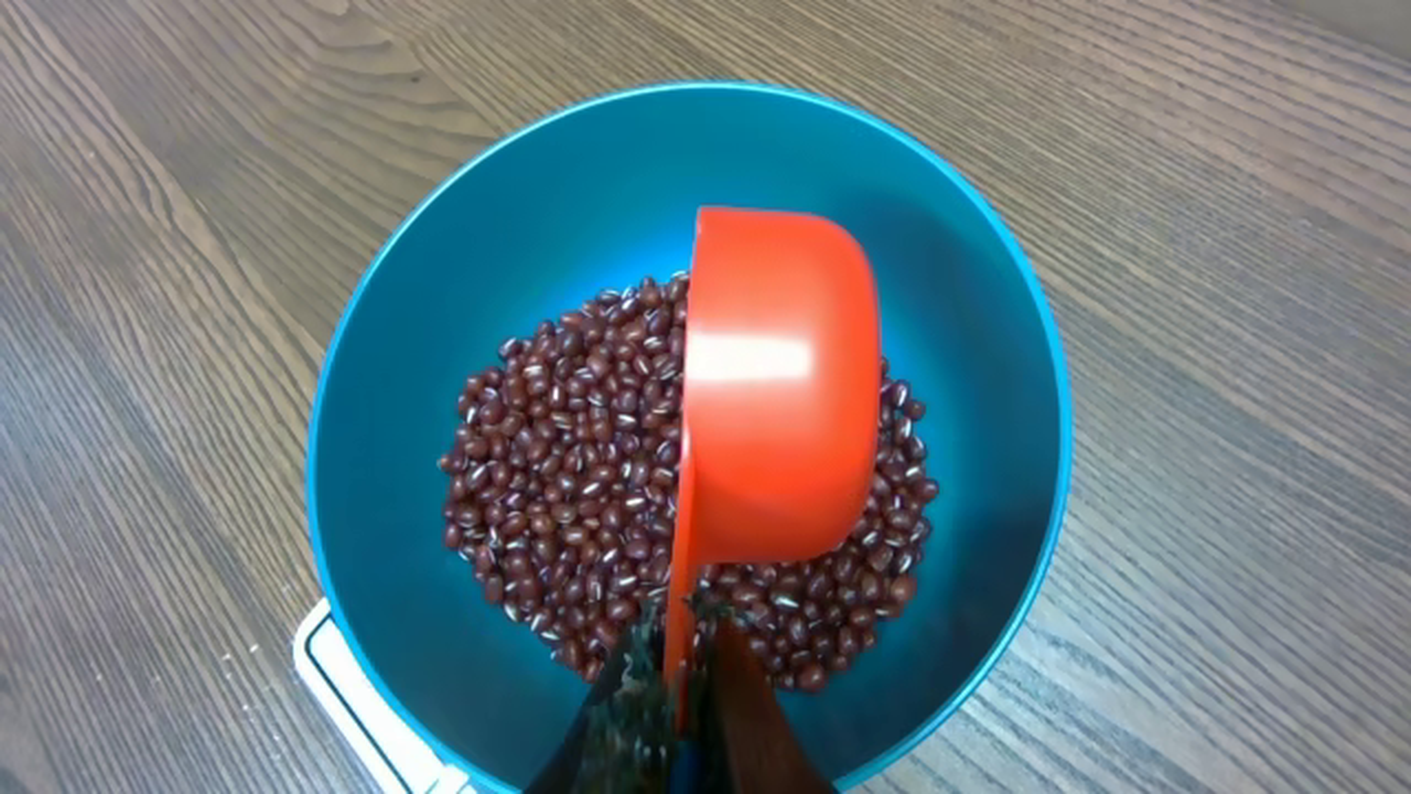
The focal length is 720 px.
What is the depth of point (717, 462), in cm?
10.3
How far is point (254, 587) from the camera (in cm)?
26.4
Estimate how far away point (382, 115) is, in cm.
33.4
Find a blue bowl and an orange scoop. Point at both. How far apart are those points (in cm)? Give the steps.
Blue bowl: at (561, 219), depth ≈ 20.6 cm
Orange scoop: at (781, 318), depth ≈ 10.3 cm
Gap across the image ≈ 6.5 cm
Depth gap = 20.6 - 10.3 = 10.3 cm
Distance = sqrt(gap across the image^2 + depth gap^2) = sqrt(6.5^2 + 10.3^2) = 12.2 cm
